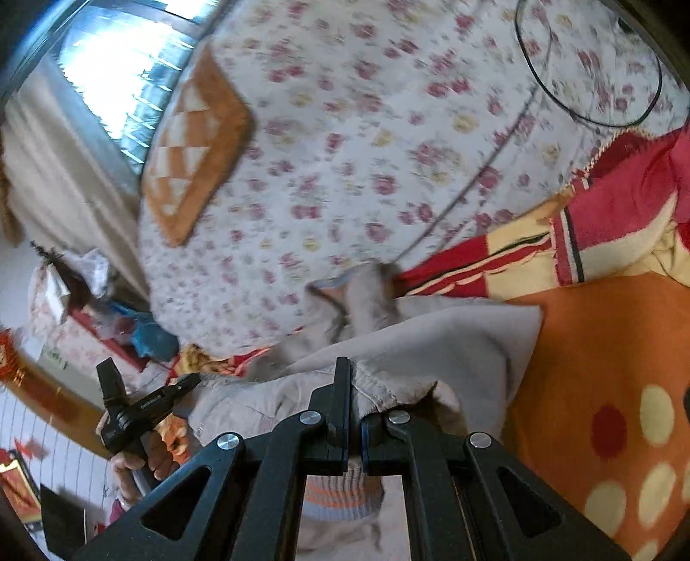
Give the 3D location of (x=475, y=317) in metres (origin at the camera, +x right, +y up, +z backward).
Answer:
(0.095, -0.016, -0.184)

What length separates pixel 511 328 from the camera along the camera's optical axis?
0.555ft

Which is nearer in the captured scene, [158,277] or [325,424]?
[325,424]

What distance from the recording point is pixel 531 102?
170mm

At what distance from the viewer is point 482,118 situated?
0.209m

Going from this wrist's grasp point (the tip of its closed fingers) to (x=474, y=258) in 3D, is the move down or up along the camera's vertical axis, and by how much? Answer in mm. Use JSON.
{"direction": "up", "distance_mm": 77}

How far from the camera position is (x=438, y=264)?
0.998 feet

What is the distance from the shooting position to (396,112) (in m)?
0.262

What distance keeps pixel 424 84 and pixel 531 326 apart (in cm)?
28.2

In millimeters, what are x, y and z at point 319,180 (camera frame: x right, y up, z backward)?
(-42, 161, -348)

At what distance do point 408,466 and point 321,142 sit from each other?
38.2cm

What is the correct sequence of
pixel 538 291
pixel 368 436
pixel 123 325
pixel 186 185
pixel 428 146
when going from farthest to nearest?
pixel 123 325 → pixel 186 185 → pixel 428 146 → pixel 538 291 → pixel 368 436

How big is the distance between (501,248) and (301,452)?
0.267 metres

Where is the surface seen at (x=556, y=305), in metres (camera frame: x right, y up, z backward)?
(0.166, -0.008, -0.166)

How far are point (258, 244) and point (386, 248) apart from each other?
24.0 centimetres

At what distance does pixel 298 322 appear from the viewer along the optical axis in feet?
1.534

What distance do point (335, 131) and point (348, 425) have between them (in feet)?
1.173

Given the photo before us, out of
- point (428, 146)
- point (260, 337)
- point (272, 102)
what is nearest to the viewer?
point (428, 146)

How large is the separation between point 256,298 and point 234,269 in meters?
0.079

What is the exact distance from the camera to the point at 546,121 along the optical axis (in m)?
0.173

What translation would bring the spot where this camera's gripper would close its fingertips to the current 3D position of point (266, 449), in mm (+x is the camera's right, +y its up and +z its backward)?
(-24, -7, 66)

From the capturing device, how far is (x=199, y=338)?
0.723 m

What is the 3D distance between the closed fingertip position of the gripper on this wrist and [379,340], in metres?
0.069

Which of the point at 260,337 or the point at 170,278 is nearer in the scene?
the point at 260,337

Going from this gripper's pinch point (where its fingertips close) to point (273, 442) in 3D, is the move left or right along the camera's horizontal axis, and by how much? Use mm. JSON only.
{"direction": "left", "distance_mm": 23}

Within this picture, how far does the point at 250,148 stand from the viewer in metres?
0.360
